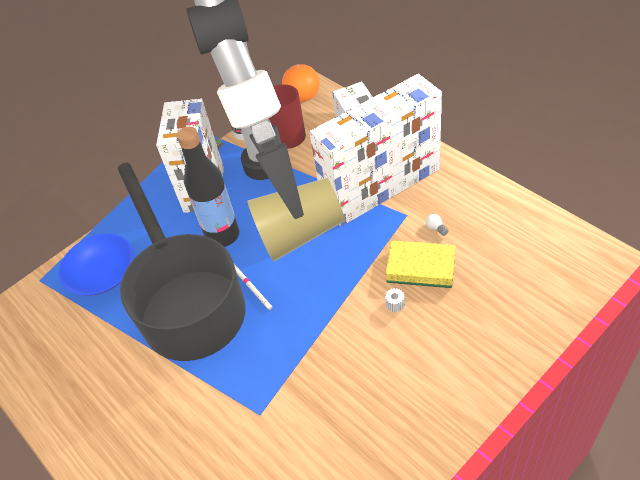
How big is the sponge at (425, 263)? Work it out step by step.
Real size: about 10.1 cm
Edges: (388, 261), (453, 266)
Size in pixels = sqrt((453 - 388)^2 + (266 - 261)^2) = 65 px
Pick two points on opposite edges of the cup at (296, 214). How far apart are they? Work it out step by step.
Real size: about 11.2 cm
Edges: (258, 231), (337, 198)
Size in pixels = sqrt((337 - 258)^2 + (231 - 198)^2) = 86 px
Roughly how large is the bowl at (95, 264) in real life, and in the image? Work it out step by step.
Real size: about 12.5 cm
Edges: (61, 282), (131, 247)
Size in pixels = sqrt((131 - 61)^2 + (282 - 247)^2) = 78 px
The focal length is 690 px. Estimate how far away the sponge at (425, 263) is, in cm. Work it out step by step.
Depth = focal length * real size / size in pixels = 690 * 10.1 / 65 = 107.2 cm
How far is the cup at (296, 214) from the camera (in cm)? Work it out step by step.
Depth = focal length * real size / size in pixels = 690 * 11.2 / 86 = 89.9 cm
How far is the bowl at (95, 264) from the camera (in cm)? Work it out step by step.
Depth = focal length * real size / size in pixels = 690 * 12.5 / 78 = 110.6 cm
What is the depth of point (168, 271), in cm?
111.2
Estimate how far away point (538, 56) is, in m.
2.51
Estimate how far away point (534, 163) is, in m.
2.18
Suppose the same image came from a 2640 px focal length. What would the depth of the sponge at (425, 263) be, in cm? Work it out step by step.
Depth = focal length * real size / size in pixels = 2640 * 10.1 / 65 = 410.2 cm
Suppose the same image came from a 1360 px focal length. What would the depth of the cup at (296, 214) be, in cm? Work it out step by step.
Depth = focal length * real size / size in pixels = 1360 * 11.2 / 86 = 177.1 cm
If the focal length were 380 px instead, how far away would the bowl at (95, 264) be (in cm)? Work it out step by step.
Depth = focal length * real size / size in pixels = 380 * 12.5 / 78 = 60.9 cm
